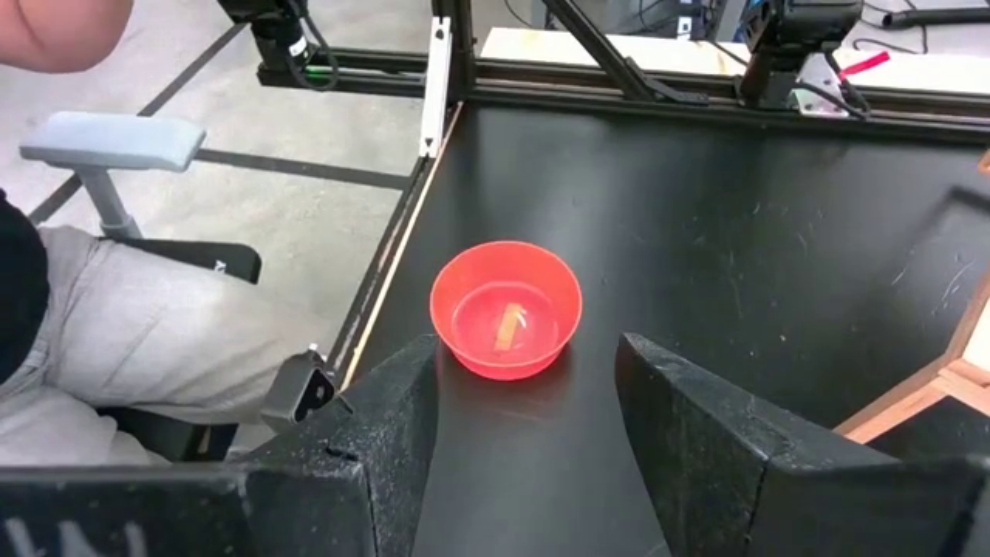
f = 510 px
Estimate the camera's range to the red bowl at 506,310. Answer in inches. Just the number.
17.4

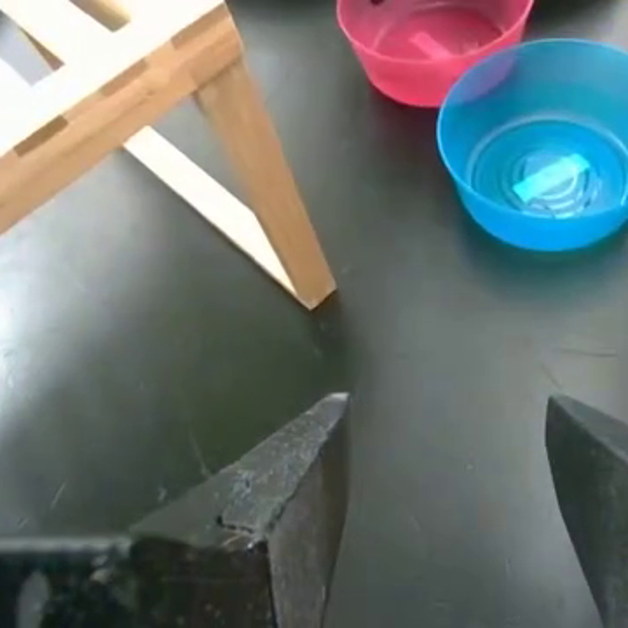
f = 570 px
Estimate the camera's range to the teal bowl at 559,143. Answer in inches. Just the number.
12.8

